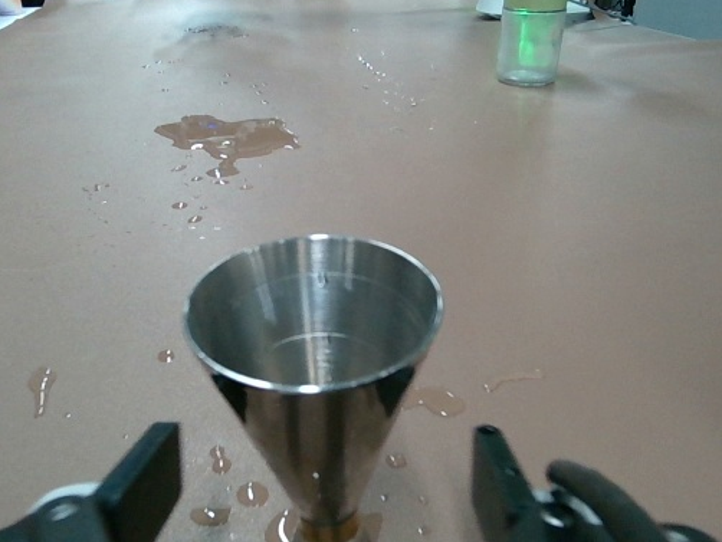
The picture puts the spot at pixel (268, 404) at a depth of 0.10 m.
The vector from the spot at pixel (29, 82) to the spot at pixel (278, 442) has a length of 0.80 m.
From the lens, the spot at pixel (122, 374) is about 0.26 m away.
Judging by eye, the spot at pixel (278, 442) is 0.11 m from the camera.
